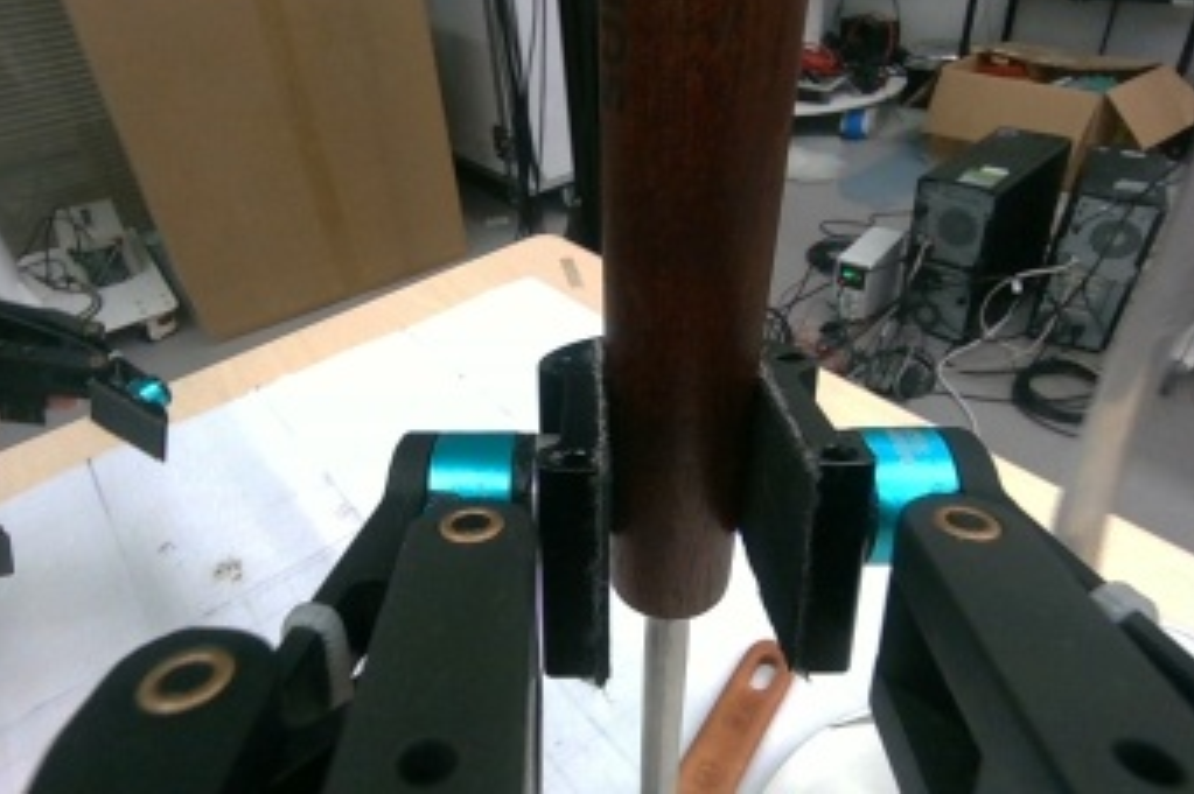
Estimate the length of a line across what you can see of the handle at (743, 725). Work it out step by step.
True size ≈ 2.3 cm
Edge pixels: (713, 709), (762, 736)
Apparent size = sqrt((762 - 713)^2 + (736 - 709)^2) = 56 px
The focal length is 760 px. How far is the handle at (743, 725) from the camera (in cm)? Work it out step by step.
Depth = focal length * true size / apparent size = 760 * 2.3 / 56 = 31.2 cm
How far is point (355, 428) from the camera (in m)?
0.55
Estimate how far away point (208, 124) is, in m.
1.70
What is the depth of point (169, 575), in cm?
45.2
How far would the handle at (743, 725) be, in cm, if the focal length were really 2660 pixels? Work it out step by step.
Depth = focal length * true size / apparent size = 2660 * 2.3 / 56 = 109.2 cm
